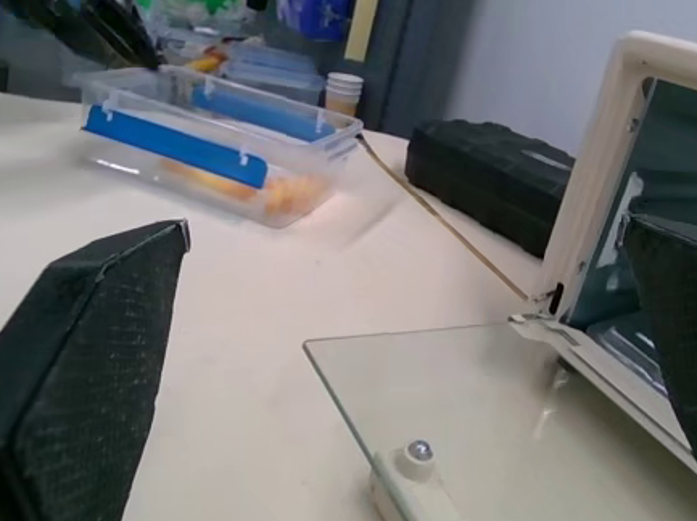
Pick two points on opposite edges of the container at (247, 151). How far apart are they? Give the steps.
Actual span ~ 20.3 cm
Edges: (84, 101), (339, 180)
Span in the image = sqrt((339 - 84)**2 + (180 - 101)**2) = 267 px
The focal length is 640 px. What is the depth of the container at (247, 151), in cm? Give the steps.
Distance from the camera = focal length * actual span / span in the image = 640 * 20.3 / 267 = 48.7 cm
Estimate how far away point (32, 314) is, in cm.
6.8
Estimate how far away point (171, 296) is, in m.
0.098
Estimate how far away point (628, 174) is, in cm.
33.2
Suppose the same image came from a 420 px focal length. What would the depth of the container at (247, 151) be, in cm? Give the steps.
Distance from the camera = focal length * actual span / span in the image = 420 * 20.3 / 267 = 31.9 cm
